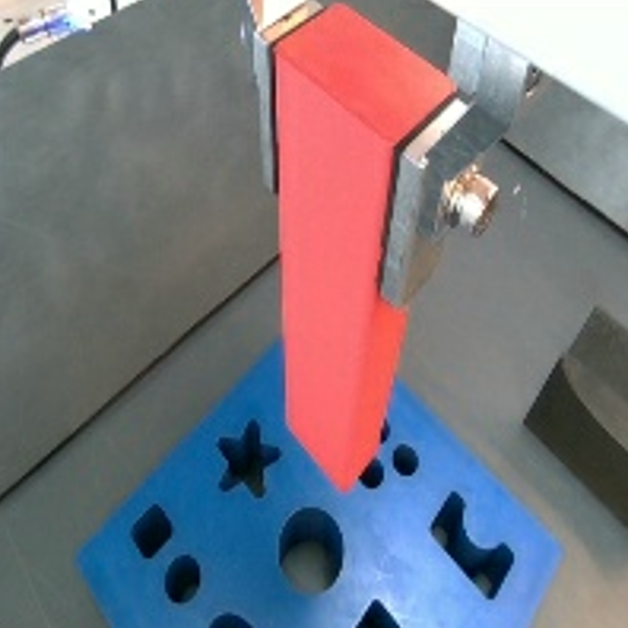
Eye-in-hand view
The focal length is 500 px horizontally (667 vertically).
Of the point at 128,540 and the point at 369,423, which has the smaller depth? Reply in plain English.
Measured from the camera, the closer of the point at 128,540 and the point at 369,423 is the point at 369,423.
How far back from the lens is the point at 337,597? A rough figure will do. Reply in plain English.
The estimated depth of the point at 337,597 from the camera is 31 cm.
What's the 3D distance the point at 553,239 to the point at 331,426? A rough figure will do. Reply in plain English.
The straight-line distance between the point at 553,239 and the point at 331,426 is 42 cm.
